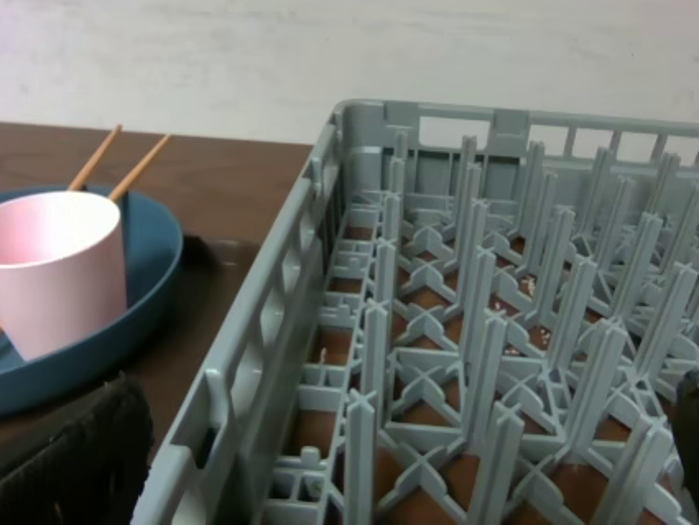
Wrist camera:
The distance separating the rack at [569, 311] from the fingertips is 230 millimeters.
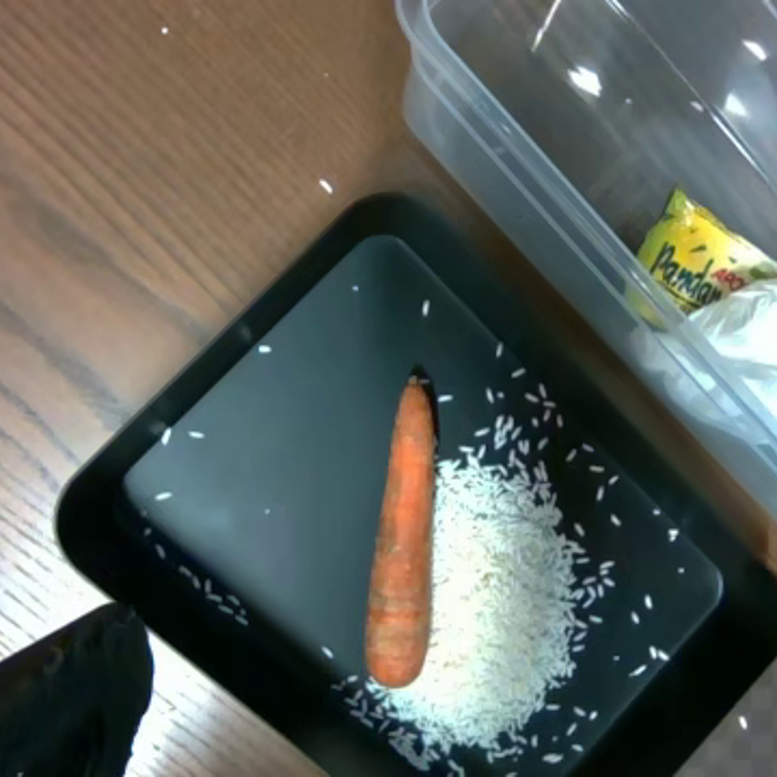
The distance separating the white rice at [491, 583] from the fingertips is 236 millimeters.
